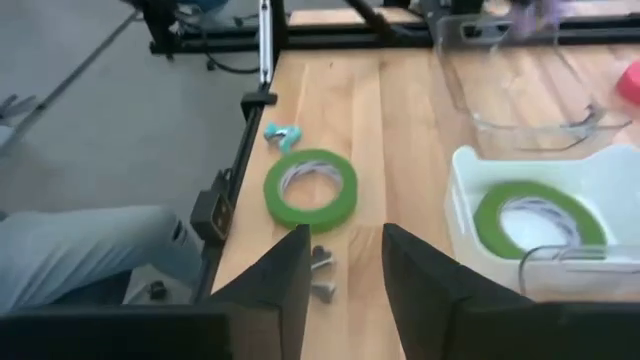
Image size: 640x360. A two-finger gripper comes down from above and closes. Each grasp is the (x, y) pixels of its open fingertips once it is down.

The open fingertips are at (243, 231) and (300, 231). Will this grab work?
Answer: No

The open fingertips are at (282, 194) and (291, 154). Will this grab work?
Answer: No

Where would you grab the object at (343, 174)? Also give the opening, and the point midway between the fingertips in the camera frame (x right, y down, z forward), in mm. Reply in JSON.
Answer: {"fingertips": [[258, 198], [293, 193]], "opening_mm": 47, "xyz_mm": [-54, 18, 426]}

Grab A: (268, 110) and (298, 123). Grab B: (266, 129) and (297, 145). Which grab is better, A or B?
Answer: B

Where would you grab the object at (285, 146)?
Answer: [[259, 141], [307, 132]]

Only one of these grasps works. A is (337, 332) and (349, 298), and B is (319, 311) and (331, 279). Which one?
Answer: B

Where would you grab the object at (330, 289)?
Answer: [[324, 313], [327, 279]]

